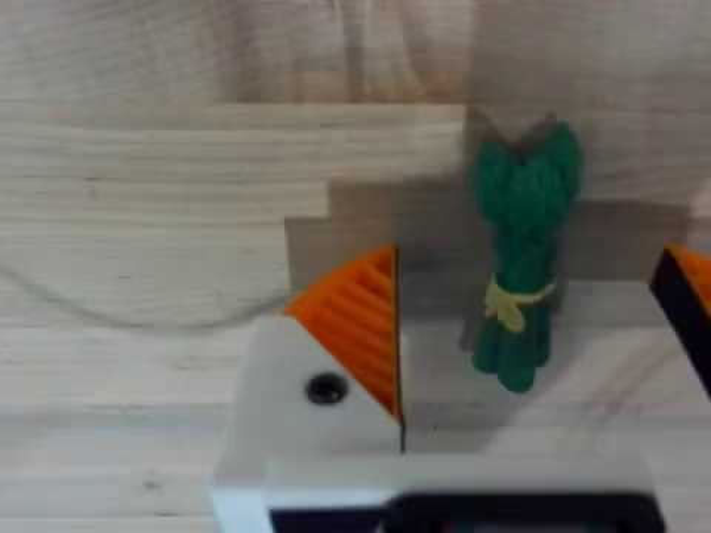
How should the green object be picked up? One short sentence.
Close the jaws gently on both sides of its narrow middle.
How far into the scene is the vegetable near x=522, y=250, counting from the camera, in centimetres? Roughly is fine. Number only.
18
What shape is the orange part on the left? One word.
Triangular
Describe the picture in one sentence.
A green bundle resembling a toy vegetable, tied with a yellow band, lies on a pale wooden surface between the jaws of a gripper.
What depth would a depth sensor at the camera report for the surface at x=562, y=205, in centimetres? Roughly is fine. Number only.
17
